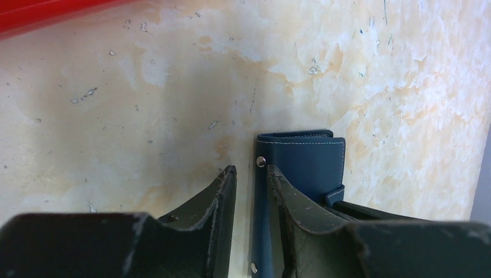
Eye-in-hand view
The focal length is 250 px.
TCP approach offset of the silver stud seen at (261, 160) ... 0.9 centimetres
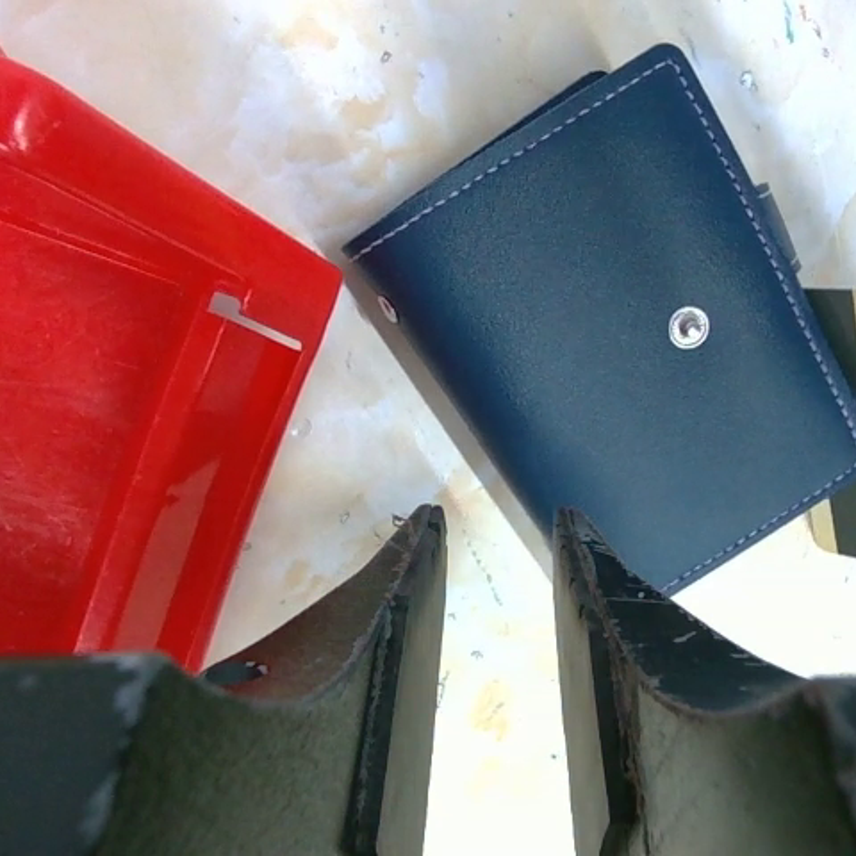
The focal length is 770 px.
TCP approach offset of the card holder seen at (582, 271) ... 4.2 centimetres
